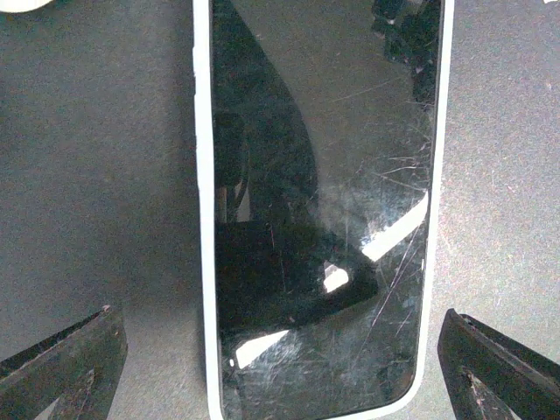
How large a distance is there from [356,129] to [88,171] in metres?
0.08

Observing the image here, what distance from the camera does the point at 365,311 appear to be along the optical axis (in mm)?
112

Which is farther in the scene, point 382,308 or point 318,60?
point 382,308

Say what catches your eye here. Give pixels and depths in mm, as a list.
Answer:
- pale blue-white phone case [202, 219]: 94 mm

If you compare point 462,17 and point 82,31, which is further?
point 462,17

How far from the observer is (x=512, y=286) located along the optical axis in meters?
0.14

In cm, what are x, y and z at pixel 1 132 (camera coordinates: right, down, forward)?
(-7.1, -2.0, 8.6)

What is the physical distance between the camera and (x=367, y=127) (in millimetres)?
101

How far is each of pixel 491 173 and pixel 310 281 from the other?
0.277 feet

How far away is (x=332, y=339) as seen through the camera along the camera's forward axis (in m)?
0.11

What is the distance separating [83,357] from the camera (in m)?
0.08

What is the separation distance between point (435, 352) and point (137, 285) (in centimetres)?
11.7

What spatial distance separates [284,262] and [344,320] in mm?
29

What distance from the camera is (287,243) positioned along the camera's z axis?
0.332 feet

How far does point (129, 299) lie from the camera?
0.10 meters

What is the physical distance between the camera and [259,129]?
0.09 m

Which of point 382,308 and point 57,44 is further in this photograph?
point 382,308

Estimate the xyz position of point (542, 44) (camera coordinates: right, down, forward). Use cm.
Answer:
(9.8, -6.3, 12.7)
